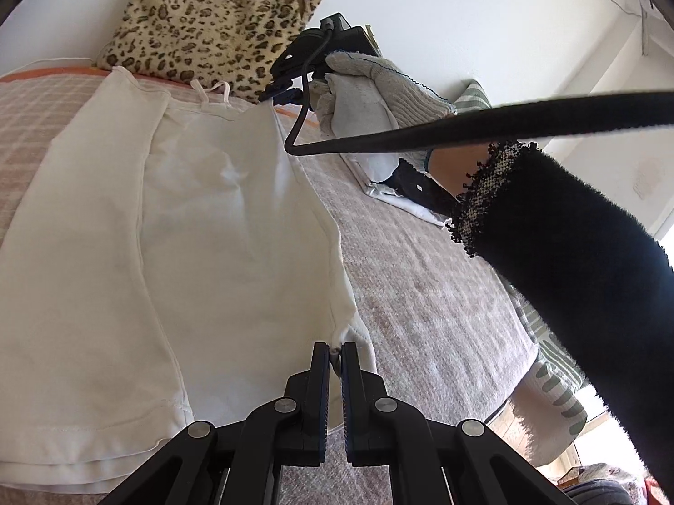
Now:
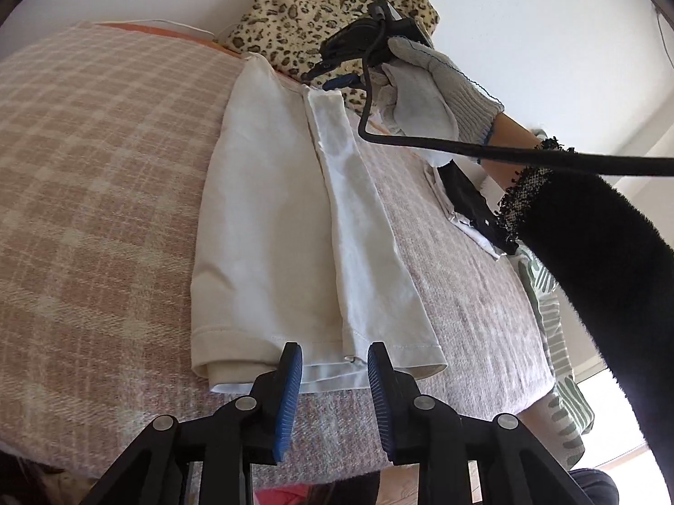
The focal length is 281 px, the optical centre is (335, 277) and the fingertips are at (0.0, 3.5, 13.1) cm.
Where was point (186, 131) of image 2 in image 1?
[10, 185]
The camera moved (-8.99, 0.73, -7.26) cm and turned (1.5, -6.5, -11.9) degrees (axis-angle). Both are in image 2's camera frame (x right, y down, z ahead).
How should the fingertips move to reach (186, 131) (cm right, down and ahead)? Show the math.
Match in image 1: (10, 185)
Lens distortion: too large to triangulate
Estimated depth ~ 18.6 cm
Right of the camera ~ -12.5 cm
Down from the camera ~ -12.3 cm
From the fingertips = (right, down, depth) - fingertips = (-12.5, -12.3, 18.6) - (0.0, 3.5, 13.1) = (-12.5, -15.8, 5.5) cm
Between the fingers? no
